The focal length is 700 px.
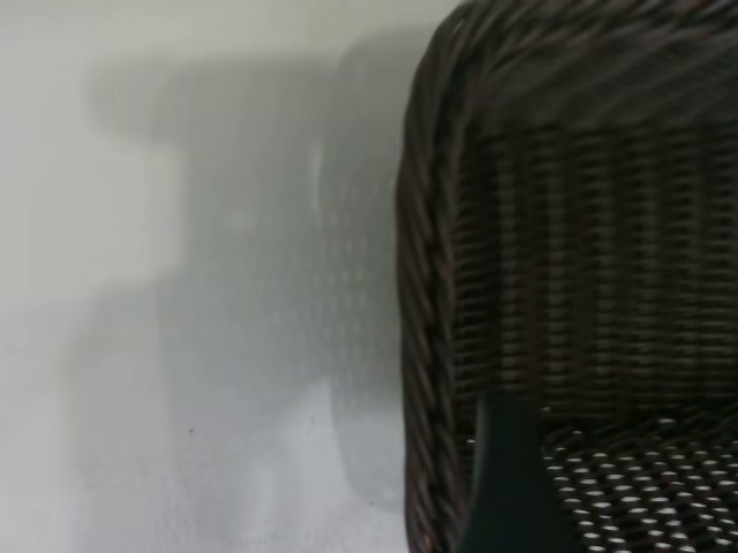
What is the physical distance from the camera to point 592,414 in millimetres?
315

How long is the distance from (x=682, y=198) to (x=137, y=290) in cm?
23.0

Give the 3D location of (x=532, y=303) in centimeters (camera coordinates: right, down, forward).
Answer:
(6.6, 0.8, 30.1)

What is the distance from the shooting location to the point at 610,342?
1.020 ft

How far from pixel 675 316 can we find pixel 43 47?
0.910 feet

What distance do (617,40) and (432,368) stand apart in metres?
0.106

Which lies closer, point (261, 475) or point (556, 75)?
point (556, 75)

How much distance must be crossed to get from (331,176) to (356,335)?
6.8cm

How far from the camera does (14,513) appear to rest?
28.3 centimetres

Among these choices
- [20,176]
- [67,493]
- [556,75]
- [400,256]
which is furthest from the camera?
[67,493]

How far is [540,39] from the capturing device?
19.1cm

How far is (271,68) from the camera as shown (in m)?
0.276

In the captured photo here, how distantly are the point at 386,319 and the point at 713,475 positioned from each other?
0.491 feet

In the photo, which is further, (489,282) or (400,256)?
(489,282)

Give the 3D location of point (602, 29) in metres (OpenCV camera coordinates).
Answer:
(0.061, -0.069, 0.193)

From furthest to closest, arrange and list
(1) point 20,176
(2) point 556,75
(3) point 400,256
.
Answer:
(1) point 20,176, (2) point 556,75, (3) point 400,256

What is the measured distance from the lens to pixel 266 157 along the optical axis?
28.2 cm

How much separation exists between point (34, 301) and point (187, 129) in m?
0.088

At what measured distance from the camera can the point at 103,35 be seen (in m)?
0.262

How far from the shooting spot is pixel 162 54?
26.7 cm

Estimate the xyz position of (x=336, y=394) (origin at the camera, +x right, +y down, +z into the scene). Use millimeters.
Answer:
(-18, 47, 303)

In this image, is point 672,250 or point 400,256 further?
point 672,250

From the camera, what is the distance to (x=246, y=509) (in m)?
0.303
